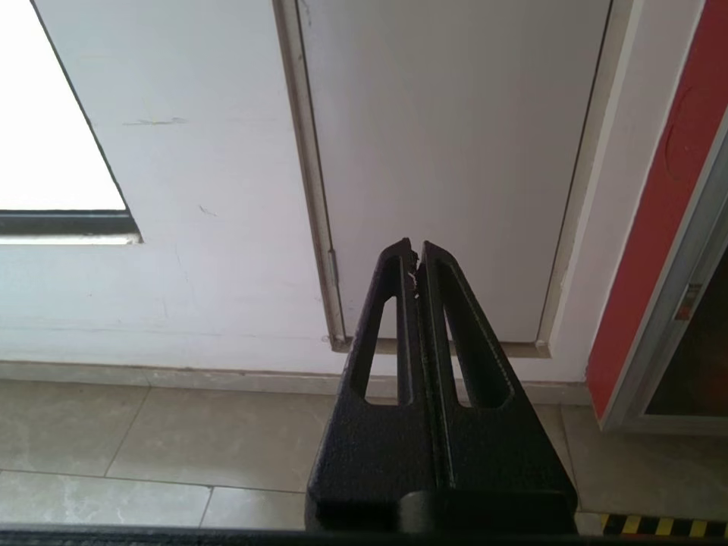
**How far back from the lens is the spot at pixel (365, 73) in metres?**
~0.896 metres

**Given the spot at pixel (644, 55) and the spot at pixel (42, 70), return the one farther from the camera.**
The spot at pixel (42, 70)

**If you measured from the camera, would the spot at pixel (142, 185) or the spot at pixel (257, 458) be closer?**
The spot at pixel (142, 185)

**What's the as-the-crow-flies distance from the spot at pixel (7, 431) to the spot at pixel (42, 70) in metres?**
~1.096 metres

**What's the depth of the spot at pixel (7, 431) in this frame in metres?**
~1.495 metres

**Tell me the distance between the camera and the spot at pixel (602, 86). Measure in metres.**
~0.859 metres

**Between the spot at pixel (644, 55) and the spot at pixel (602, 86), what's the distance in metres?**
~0.079 metres

